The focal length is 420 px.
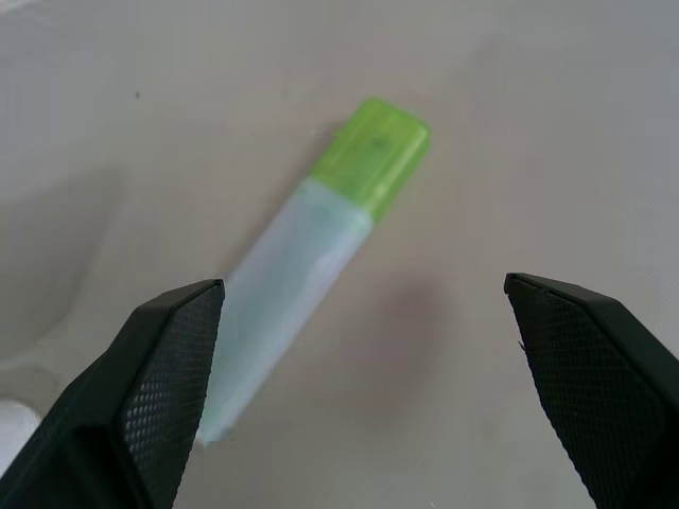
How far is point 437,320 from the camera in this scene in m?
0.125

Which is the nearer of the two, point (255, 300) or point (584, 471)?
point (584, 471)

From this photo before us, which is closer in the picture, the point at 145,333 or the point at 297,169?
the point at 145,333

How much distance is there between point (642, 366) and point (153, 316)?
0.254 feet

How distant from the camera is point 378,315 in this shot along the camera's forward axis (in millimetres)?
130

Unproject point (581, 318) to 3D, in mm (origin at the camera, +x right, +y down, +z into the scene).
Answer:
(43, 11, 72)

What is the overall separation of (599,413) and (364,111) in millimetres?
113

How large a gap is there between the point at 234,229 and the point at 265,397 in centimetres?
5.7

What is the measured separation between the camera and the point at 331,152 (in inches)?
5.67

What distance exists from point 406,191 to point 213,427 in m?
0.096

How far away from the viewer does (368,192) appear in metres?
0.137

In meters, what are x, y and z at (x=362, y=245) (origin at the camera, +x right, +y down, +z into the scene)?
(0.009, -0.003, 0.138)

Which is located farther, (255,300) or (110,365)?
(255,300)

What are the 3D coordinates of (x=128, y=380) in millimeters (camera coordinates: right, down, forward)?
(-30, 18, 59)

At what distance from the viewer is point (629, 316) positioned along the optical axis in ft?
0.230

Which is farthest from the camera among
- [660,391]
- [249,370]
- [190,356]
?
[249,370]

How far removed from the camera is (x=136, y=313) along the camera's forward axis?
0.238 feet

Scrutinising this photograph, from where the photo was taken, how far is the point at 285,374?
5.03 inches

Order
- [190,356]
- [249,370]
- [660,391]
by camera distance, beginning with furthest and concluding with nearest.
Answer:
1. [249,370]
2. [190,356]
3. [660,391]

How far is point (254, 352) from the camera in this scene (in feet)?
0.431

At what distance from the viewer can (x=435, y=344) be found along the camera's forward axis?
0.121m

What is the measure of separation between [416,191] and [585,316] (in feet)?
0.255
